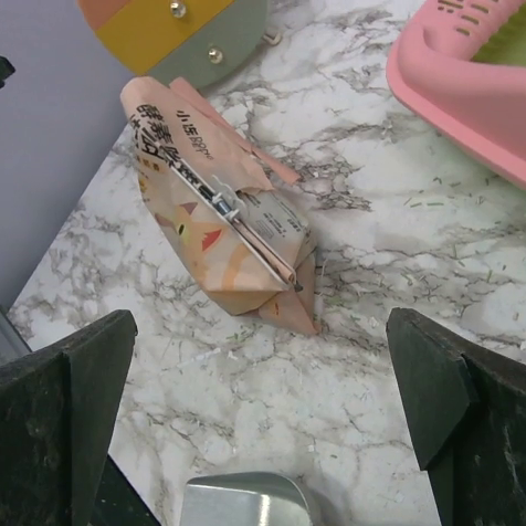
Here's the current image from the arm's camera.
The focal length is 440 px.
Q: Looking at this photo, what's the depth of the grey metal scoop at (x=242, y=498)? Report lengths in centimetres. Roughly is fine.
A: 38 centimetres.
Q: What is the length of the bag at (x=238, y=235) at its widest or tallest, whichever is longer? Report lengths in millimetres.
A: 296 millimetres.
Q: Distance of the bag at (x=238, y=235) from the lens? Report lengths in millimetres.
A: 351 millimetres.
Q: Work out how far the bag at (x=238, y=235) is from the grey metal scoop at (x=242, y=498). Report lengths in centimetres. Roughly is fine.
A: 23 centimetres.
